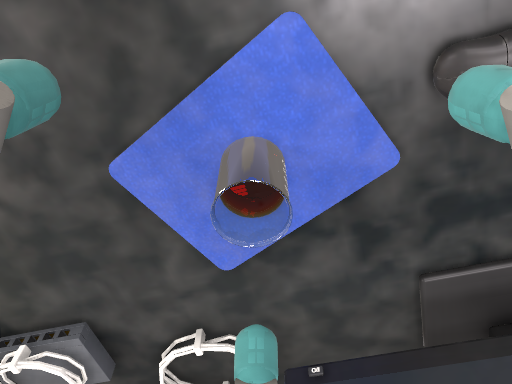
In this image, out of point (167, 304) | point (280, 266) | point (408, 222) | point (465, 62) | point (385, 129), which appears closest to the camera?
point (465, 62)

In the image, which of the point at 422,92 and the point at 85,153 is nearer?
the point at 422,92

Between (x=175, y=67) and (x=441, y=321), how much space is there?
0.477 meters

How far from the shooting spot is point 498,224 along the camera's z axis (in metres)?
0.493

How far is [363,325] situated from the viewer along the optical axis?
23.24 inches

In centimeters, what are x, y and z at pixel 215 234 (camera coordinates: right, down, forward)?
(-4.9, 5.1, 49.8)

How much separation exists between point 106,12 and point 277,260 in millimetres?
335

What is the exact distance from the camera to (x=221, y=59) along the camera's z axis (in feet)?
1.281

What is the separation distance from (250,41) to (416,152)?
21.2 cm

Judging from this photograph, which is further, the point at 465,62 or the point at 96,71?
the point at 96,71

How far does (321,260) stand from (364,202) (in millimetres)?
99

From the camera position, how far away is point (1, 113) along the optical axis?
0.111 meters

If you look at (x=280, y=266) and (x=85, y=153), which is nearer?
(x=85, y=153)

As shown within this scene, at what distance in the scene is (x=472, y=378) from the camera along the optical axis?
0.441 m

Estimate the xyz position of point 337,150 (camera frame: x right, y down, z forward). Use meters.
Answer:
(0.087, -0.044, 0.437)

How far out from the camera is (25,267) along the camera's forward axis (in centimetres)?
53.4

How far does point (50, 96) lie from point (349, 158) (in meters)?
0.350

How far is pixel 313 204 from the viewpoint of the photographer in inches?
18.66

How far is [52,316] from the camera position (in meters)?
0.584

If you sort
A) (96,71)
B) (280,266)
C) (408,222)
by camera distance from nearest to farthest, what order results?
(96,71) → (408,222) → (280,266)

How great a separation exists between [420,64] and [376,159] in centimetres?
10.4

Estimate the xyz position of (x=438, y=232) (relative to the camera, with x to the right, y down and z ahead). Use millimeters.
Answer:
(222, 49, 500)

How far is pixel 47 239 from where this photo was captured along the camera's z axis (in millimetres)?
509
